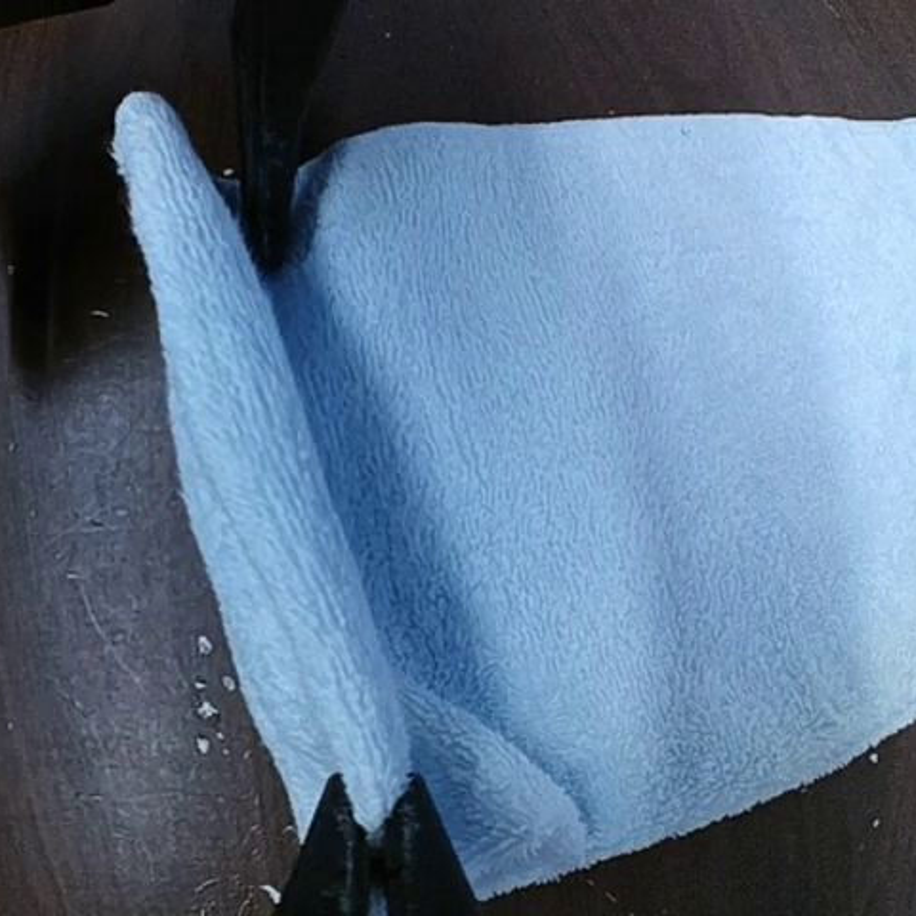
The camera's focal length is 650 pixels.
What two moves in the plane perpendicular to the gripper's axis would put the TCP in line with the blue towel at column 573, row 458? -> Right by 4.1 centimeters, up by 3.4 centimeters
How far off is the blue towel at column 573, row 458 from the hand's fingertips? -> Roughly 7.8 centimeters
